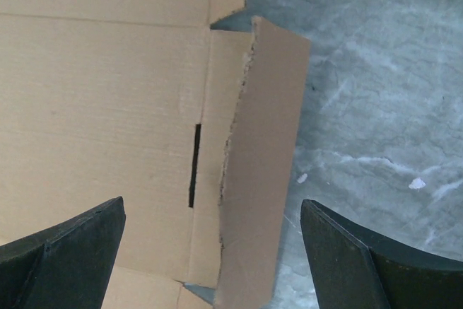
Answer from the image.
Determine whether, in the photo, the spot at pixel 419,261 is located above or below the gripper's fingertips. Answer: below
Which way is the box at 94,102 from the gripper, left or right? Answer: left
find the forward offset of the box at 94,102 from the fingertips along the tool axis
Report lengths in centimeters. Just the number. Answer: 11
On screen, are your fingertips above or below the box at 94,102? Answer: below
